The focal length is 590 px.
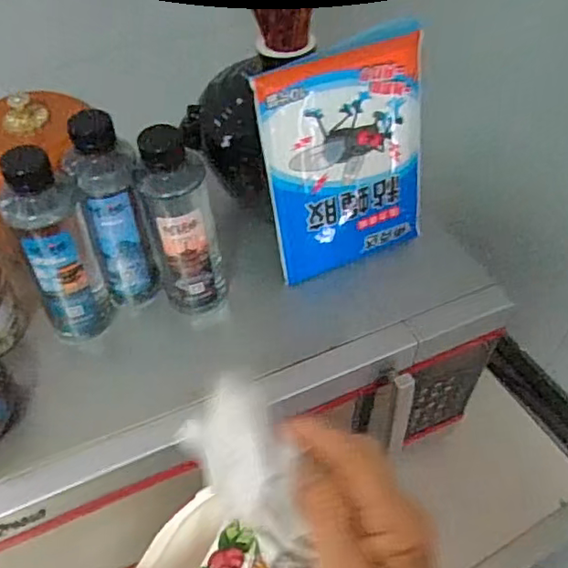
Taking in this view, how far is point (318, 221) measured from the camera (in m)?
0.521

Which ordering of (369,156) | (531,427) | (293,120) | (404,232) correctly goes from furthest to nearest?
1. (531,427)
2. (404,232)
3. (369,156)
4. (293,120)

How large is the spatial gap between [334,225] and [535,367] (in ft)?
1.348

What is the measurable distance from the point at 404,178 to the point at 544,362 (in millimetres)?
383

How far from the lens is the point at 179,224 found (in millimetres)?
443

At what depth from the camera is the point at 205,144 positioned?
54.1 cm

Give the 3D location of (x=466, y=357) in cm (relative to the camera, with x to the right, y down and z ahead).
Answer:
(17.7, 7.2, 57.9)

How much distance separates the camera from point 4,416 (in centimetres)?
45.0

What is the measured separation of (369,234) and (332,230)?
1.67 inches

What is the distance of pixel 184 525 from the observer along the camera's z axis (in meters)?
0.357

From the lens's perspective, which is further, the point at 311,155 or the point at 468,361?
the point at 468,361

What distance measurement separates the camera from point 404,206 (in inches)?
21.75

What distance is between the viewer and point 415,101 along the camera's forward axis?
50.0cm

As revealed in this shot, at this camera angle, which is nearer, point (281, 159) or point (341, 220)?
point (281, 159)

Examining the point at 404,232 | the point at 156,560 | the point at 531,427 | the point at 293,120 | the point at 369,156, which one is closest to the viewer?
the point at 156,560

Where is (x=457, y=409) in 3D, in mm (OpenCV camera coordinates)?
(194, 141, 667)

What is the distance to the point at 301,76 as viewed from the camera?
44.6 centimetres

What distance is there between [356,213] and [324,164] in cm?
6.2

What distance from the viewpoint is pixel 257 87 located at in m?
0.439

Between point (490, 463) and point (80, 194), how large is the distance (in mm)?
679

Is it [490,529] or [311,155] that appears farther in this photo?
[490,529]

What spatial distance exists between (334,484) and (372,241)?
0.330 metres

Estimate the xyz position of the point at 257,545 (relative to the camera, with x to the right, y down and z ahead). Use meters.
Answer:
(-0.013, 0.125, 0.284)
